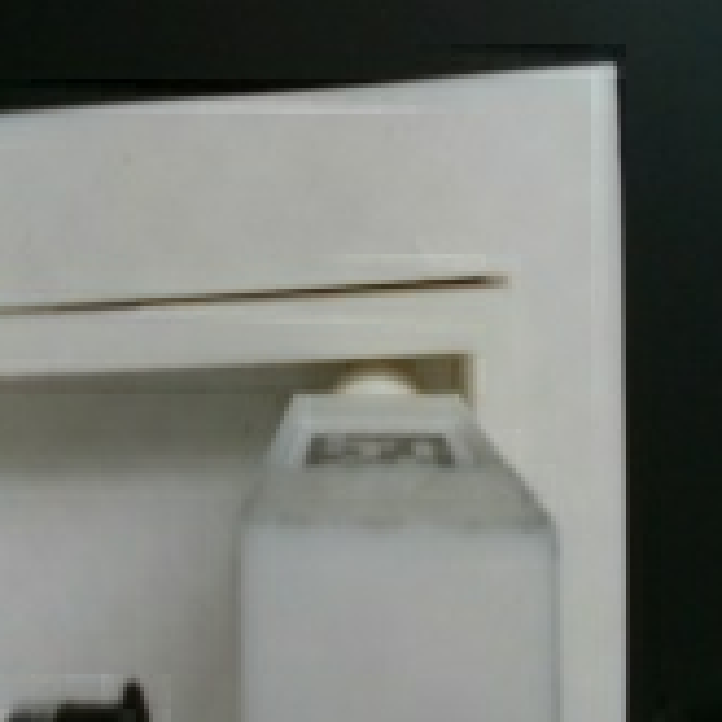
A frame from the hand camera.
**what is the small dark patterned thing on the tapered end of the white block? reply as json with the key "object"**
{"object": "tag"}

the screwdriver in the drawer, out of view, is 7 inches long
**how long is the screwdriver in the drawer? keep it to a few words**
7 inches

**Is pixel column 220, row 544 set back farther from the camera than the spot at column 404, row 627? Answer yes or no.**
yes

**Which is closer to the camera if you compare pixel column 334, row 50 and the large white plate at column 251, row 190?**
the large white plate at column 251, row 190

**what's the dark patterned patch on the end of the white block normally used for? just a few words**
letting a camera identify or track it

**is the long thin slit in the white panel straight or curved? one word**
straight

